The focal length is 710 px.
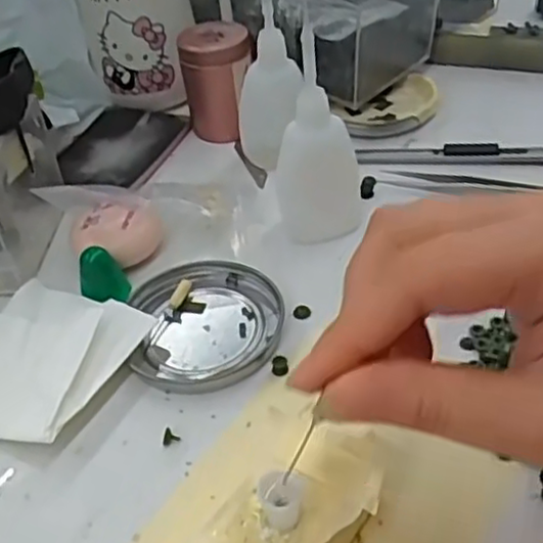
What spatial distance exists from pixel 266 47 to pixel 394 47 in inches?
5.39

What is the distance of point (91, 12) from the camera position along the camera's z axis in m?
0.482

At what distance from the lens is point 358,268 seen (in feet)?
0.642

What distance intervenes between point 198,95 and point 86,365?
8.58 inches

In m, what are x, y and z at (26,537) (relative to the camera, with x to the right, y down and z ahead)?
(-0.095, 0.102, 0.273)

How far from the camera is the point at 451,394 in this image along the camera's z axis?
181mm

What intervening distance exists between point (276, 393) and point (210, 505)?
0.058m

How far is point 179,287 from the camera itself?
363 mm

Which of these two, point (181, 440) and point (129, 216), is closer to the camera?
point (181, 440)

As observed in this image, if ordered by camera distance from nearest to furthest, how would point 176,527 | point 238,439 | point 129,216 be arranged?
point 176,527 → point 238,439 → point 129,216

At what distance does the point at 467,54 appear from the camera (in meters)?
0.511

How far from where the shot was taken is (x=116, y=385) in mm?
316

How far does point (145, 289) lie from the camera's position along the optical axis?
36.2cm

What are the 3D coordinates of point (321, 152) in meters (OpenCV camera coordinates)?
(0.026, -0.060, 0.364)

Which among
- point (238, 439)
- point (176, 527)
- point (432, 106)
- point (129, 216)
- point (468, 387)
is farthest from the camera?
point (432, 106)

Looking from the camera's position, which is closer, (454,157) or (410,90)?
(454,157)

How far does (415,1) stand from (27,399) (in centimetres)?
37.1

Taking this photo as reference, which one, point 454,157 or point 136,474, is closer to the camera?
point 136,474

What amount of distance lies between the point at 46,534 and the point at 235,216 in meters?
0.183

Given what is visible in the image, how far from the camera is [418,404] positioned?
0.596 feet

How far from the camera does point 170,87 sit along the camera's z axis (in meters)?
0.495

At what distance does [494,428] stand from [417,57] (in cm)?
39.5

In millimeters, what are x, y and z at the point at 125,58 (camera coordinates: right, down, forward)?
(-97, -142, 479)
